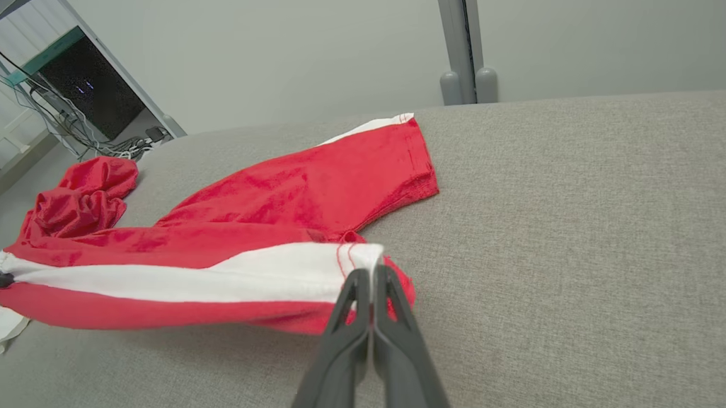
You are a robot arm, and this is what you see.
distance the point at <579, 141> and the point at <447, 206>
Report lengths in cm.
13.2 cm
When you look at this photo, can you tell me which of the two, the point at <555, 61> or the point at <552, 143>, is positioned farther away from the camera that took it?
The point at <555, 61>
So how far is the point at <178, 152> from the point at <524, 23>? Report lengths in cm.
62.3 cm
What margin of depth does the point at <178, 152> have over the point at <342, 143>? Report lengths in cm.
21.7 cm
